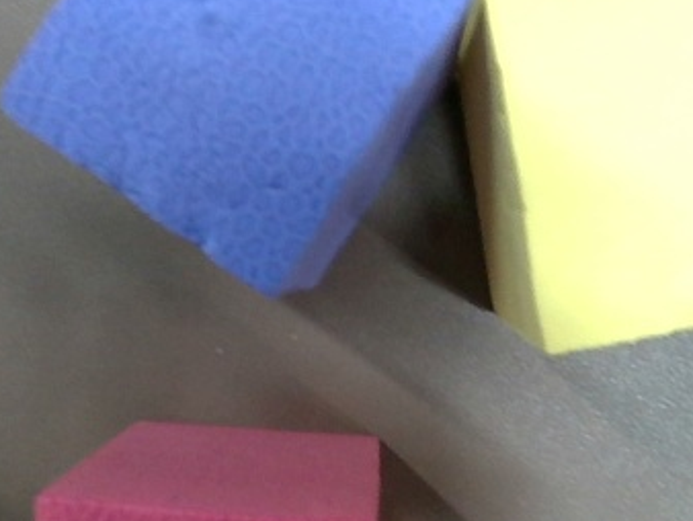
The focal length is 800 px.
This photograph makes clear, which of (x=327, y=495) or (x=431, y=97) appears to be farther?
(x=431, y=97)

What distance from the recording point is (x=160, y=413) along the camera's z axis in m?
0.189

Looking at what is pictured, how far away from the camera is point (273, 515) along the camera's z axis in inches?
5.18

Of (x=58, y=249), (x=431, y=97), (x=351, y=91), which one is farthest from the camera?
(x=58, y=249)

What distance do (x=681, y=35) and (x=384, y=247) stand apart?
7.9 cm

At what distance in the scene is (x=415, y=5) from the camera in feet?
0.405

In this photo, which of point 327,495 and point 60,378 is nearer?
point 327,495

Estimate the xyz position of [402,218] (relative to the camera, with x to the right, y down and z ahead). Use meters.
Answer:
(0.013, -0.010, 0.184)

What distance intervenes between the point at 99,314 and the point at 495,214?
0.097m

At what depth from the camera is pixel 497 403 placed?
0.601 ft

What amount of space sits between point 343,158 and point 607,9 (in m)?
0.046

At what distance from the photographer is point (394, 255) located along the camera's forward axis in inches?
7.26

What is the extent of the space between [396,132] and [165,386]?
8.6cm

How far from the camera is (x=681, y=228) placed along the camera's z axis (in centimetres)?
12.5

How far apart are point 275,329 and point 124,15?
84 mm

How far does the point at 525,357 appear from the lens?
0.183 meters

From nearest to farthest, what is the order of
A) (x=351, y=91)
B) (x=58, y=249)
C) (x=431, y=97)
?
(x=351, y=91) → (x=431, y=97) → (x=58, y=249)

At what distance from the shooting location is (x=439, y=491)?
0.184m

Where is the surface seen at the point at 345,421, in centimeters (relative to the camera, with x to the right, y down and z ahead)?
(0.0, 3.8, 18.6)

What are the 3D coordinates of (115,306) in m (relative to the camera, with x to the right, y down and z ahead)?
(-0.056, 0.011, 0.189)

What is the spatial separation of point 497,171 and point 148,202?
2.47 inches

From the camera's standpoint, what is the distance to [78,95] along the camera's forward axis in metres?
0.128

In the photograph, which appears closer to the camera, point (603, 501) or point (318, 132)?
point (318, 132)
